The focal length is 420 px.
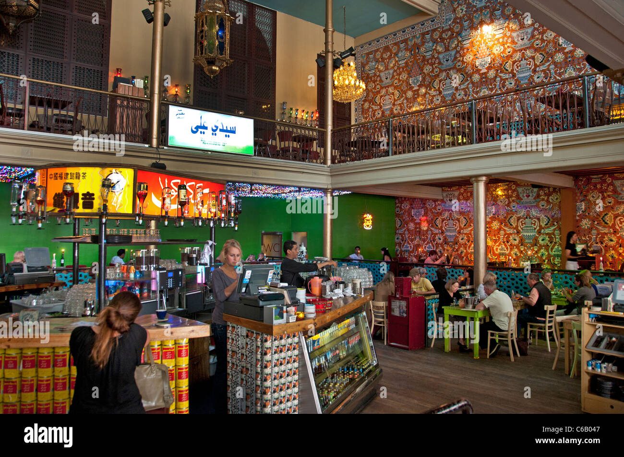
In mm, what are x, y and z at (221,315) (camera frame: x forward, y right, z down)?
(4168, -898, 867)

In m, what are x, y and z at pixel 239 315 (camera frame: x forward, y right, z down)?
(3.79, -0.65, 0.78)

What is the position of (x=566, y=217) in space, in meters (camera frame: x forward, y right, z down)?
(11.88, 7.20, -0.30)

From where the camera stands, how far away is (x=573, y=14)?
314cm

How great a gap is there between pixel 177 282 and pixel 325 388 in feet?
8.97

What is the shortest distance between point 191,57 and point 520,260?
11.8 metres

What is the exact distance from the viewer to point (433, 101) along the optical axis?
45.6 ft

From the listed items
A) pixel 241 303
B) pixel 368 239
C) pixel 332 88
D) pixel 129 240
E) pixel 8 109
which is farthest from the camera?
pixel 368 239

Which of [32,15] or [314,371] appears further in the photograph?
[32,15]

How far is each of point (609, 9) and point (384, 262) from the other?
1007 centimetres

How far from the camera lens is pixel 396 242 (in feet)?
55.0

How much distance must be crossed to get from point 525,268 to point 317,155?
244 inches

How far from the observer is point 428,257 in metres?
15.0

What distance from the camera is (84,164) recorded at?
5.76m

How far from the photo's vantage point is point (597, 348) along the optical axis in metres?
4.62

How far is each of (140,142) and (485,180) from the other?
7687 millimetres

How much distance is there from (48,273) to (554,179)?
12.0 m

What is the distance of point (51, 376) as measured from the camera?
11.0 ft

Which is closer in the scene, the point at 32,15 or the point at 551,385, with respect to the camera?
the point at 551,385

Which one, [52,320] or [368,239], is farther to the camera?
[368,239]

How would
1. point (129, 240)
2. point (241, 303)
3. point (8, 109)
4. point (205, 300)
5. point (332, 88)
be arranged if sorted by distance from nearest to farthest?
point (241, 303) → point (129, 240) → point (205, 300) → point (8, 109) → point (332, 88)

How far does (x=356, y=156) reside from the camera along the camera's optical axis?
11.6 meters

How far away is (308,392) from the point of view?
3.63 m
